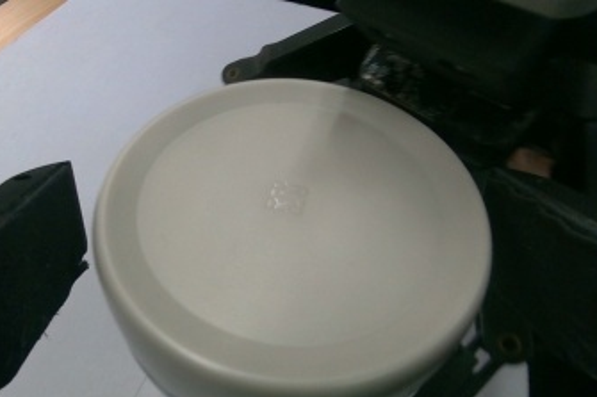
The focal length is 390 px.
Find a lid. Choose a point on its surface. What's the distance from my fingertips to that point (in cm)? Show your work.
Where the fingertips would meet: at (270, 197), depth ≈ 10.8 cm
Lid: at (294, 234), depth ≈ 7.8 cm
Ahead = object depth - fingertip depth = 7.8 - 10.8 = -3.0 cm
Right of the fingertips ≈ 0.4 cm
Down from the fingertips ≈ 0.9 cm
Distance = √(ahead² + right² + down²) = √((-3.0)² + 0.4² + 0.9²) = 3.2 cm
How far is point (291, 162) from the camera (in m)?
0.087
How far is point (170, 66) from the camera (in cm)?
37.7
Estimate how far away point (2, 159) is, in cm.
30.1
